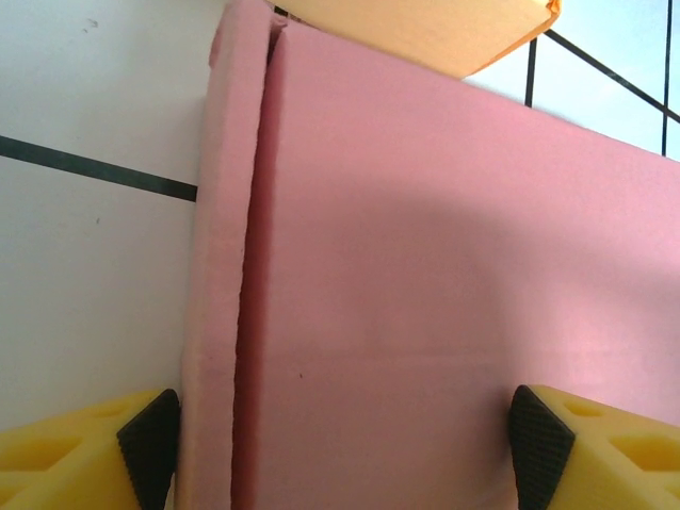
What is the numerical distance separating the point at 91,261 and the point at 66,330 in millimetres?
15

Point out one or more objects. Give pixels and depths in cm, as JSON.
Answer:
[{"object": "pink box", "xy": [426, 285], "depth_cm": 8.7}, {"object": "orange box", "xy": [426, 26], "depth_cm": 11.1}]

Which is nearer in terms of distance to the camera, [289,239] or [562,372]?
[289,239]

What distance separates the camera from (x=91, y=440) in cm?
6.8

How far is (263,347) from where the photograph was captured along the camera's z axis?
0.072 metres

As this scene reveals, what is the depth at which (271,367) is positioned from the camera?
7.2cm

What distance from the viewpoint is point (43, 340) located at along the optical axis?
0.281ft

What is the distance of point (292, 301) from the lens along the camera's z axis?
2.92 inches

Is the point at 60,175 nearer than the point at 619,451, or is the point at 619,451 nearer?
the point at 619,451

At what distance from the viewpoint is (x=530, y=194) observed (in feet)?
0.332

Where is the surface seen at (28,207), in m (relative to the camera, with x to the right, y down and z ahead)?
(-0.064, -0.010, 0.086)

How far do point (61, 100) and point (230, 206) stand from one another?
53 mm

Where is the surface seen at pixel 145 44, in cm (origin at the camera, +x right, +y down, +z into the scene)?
(-4.6, -4.9, 9.8)

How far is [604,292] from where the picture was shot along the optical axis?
0.111 metres

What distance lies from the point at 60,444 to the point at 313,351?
4.6 cm

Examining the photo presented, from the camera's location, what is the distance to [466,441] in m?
0.089

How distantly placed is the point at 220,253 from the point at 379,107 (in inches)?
1.71

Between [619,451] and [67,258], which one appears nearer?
[619,451]
